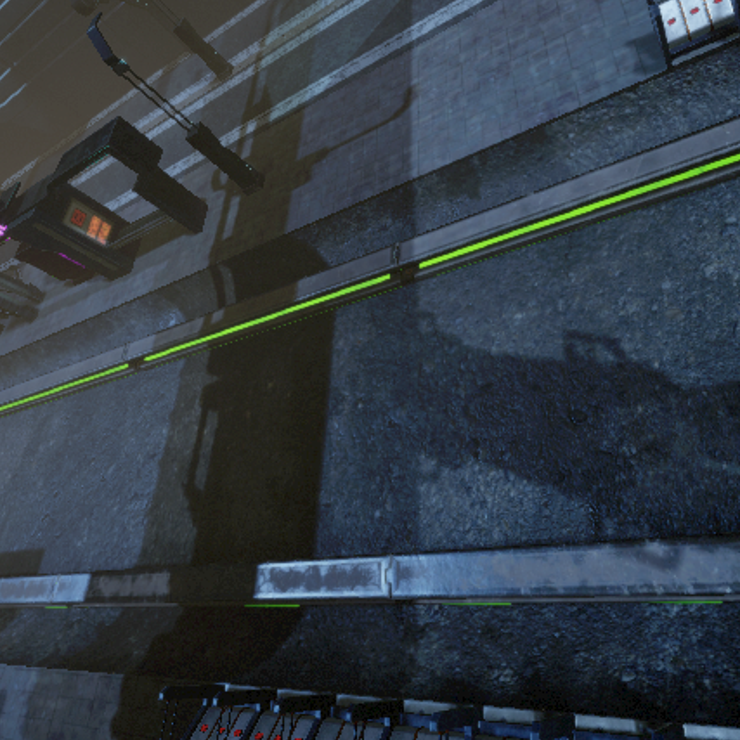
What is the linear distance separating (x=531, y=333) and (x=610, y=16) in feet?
23.3

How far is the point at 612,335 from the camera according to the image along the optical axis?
964cm

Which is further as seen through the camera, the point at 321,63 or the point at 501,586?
the point at 321,63

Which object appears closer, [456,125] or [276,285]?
[456,125]

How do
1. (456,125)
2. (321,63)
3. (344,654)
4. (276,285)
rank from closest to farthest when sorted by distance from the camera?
(344,654) → (456,125) → (276,285) → (321,63)

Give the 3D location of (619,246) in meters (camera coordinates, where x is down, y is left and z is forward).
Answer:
(-2.36, -4.73, 10.15)

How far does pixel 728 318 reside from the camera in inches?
340

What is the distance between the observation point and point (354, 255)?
553 inches

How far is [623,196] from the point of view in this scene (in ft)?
33.5

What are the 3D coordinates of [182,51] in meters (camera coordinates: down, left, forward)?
(-15.45, 9.02, 25.50)

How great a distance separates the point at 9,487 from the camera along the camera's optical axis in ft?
65.6

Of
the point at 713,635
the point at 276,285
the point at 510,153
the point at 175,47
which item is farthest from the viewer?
the point at 175,47

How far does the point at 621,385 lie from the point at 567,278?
2443 mm

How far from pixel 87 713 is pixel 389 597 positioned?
712 cm

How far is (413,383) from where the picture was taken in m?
11.8

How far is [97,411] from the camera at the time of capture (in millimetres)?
18665

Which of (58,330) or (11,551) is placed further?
(58,330)

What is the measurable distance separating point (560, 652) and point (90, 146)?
51.9 ft

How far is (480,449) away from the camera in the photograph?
10328 millimetres

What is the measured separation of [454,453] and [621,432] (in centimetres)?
299

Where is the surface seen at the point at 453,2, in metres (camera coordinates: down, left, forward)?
(-10.28, -2.33, 14.38)

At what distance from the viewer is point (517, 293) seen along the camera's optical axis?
11078 millimetres

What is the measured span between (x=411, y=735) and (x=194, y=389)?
10.8 metres
